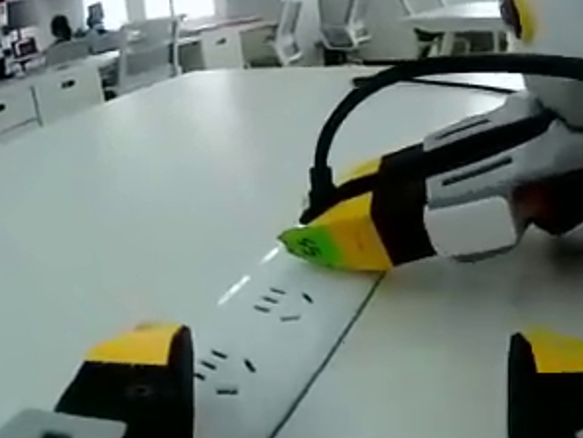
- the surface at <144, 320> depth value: 18.8 centimeters.
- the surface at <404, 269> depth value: 19.6 centimeters.
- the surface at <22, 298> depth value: 20.7 centimeters.
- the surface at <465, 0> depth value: 366.2 centimeters.
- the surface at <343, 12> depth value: 449.8 centimeters.
